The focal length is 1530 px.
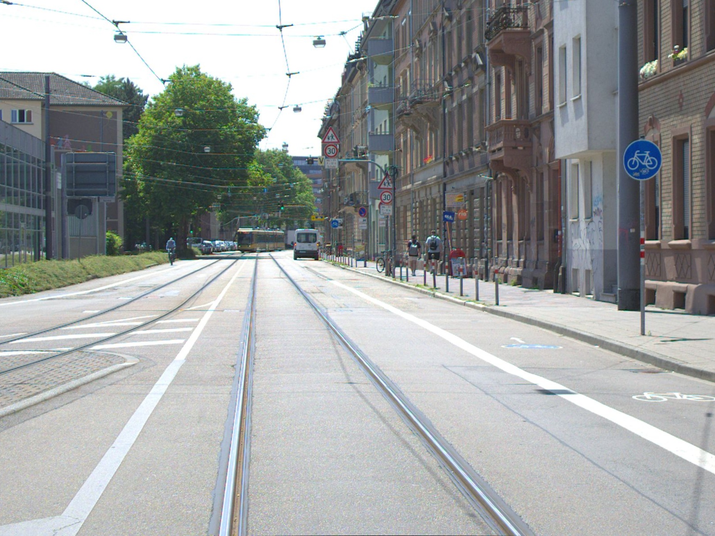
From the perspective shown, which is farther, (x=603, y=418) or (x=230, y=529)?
(x=603, y=418)

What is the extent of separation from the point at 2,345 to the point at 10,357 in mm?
2521

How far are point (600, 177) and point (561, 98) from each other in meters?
5.16

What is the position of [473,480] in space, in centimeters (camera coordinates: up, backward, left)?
(-135, -981, -74)

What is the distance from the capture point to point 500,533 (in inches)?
309

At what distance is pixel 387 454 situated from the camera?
10843 millimetres

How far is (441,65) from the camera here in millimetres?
71368

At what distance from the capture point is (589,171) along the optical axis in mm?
39050

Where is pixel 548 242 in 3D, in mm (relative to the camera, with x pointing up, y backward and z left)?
(733, -44523, -5565)

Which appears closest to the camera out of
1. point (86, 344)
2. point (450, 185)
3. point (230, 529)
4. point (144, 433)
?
point (230, 529)

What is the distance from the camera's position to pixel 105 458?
1068cm

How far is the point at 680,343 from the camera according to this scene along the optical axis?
2078 centimetres

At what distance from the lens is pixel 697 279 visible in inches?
1128

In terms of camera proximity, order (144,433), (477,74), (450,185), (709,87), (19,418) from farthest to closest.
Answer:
(450,185) → (477,74) → (709,87) → (19,418) → (144,433)

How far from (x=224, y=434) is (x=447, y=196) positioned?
194 ft

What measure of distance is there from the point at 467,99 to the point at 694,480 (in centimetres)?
5361

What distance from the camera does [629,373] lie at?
18.2 m

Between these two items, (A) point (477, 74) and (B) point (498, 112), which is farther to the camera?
(A) point (477, 74)

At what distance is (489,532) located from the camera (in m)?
7.88

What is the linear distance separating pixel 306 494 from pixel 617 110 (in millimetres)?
26147

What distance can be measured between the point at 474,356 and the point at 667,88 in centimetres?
1256

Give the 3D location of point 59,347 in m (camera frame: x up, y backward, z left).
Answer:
(-1.09, -21.05, 4.09)

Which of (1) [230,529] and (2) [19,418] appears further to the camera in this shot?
(2) [19,418]
